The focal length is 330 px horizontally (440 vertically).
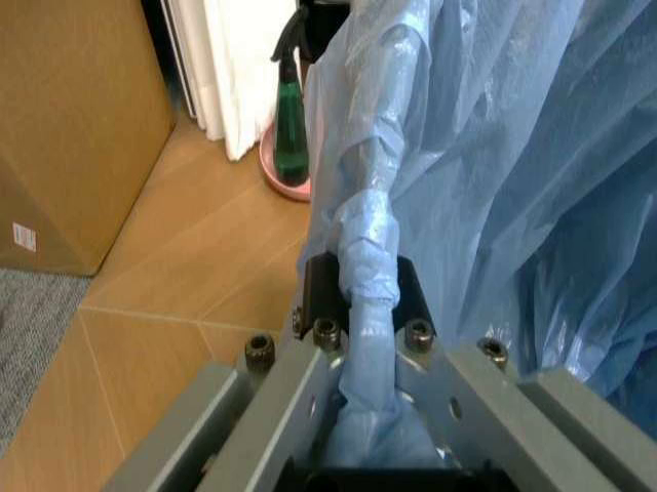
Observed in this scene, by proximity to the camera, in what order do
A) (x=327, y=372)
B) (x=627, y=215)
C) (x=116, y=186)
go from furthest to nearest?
(x=116, y=186) > (x=627, y=215) > (x=327, y=372)

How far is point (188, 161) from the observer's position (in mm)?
705

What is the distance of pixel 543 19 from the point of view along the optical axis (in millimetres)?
136

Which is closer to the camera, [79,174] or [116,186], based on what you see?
[79,174]

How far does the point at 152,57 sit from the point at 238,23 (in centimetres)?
19.6

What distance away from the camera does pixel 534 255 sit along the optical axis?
0.235 meters

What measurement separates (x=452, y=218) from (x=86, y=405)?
529 mm

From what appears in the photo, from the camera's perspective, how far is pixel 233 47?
0.601 meters

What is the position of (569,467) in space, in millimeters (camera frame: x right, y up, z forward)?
(41, -28, 56)

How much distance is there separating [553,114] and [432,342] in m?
0.145

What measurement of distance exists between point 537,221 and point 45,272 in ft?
2.359

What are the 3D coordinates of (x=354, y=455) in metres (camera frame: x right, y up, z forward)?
(0.007, -0.038, 0.082)

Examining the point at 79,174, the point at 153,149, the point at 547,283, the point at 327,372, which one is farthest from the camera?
the point at 153,149

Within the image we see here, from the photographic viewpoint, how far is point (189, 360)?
50.5cm

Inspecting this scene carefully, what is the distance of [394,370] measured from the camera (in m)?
0.087

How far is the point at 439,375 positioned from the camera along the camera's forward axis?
0.262ft

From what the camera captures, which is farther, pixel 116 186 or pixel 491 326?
pixel 116 186

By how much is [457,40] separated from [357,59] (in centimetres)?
4.5

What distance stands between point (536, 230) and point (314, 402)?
0.646 ft

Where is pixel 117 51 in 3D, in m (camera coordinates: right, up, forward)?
(-0.349, 0.248, 0.557)

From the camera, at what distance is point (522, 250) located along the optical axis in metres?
0.223

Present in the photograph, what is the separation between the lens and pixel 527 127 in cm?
16.0

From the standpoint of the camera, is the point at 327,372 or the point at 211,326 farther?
the point at 211,326
